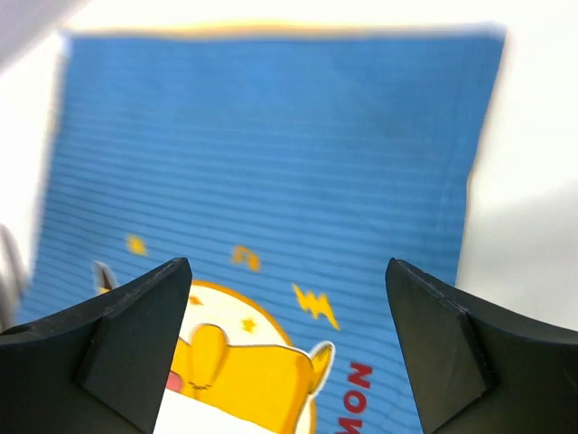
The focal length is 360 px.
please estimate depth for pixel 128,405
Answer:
0.09m
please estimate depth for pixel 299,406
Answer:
0.32m
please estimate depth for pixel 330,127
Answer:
0.32m
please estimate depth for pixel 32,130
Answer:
0.47m
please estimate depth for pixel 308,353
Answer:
0.32m
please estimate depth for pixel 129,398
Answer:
0.10m
